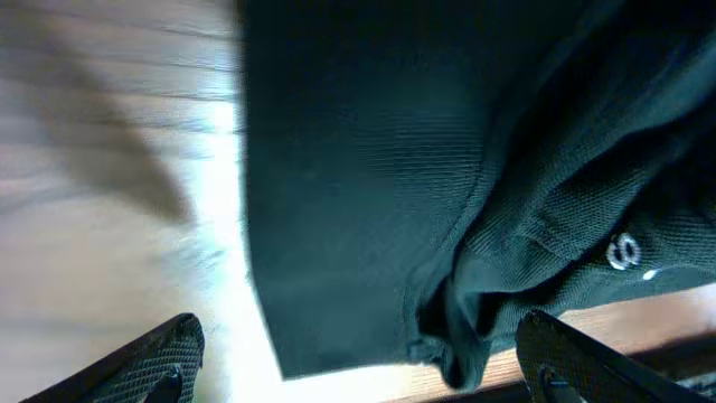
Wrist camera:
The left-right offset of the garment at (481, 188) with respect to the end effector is 3.3 cm right.
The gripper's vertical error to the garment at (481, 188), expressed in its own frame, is 3.4 cm up.
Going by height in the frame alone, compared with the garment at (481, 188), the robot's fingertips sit lower.
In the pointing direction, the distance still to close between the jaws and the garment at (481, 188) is 1.6 cm.
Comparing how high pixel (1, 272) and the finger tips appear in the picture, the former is higher.
